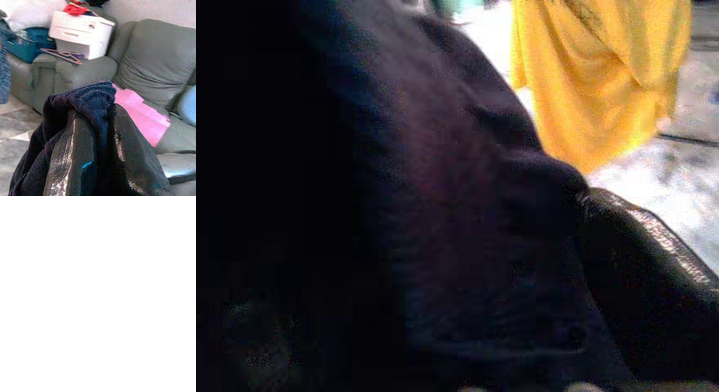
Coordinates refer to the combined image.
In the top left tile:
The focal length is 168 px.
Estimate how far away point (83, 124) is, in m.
0.07
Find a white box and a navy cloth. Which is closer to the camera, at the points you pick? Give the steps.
White box: pixel (81, 26), depth ≈ 110.8 cm
Navy cloth: pixel (84, 99), depth ≈ 7.4 cm
Compare the depths: 7.4 < 110.8
Answer: navy cloth
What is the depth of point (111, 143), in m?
0.06
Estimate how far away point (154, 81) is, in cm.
116.1
